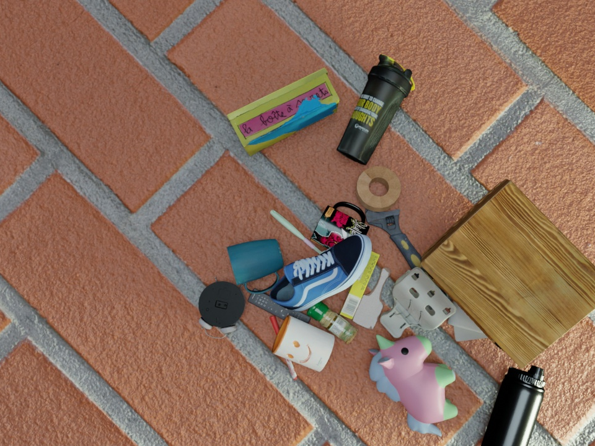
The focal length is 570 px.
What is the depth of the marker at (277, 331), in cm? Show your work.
Opposite edges: (271, 316), (293, 380)
Real size across the view ≈ 14.3 cm
Apparent size = √((293 - 271)² + (380 - 316)²) = 68 px
Depth = focal length × real size / apparent size = 570 × 14.3 / 68 = 119.9 cm
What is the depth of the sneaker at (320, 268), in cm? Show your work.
Opposite edges: (270, 297), (372, 246)
Real size across the view ≈ 22.3 cm
Apparent size = √((372 - 270)² + (297 - 246)²) = 114 px
Depth = focal length × real size / apparent size = 570 × 22.3 / 114 = 111.5 cm
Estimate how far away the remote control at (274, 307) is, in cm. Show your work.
Opposite edges: (250, 293), (308, 323)
Real size across the view ≈ 13.6 cm
Apparent size = √((308 - 250)² + (323 - 293)²) = 65 px
Depth = focal length × real size / apparent size = 570 × 13.6 / 65 = 119.3 cm
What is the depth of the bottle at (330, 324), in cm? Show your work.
Opposite edges: (311, 306), (354, 337)
Real size across the view ≈ 11.0 cm
Apparent size = √((354 - 311)² + (337 - 306)²) = 53 px
Depth = focal length × real size / apparent size = 570 × 11.0 / 53 = 118.3 cm
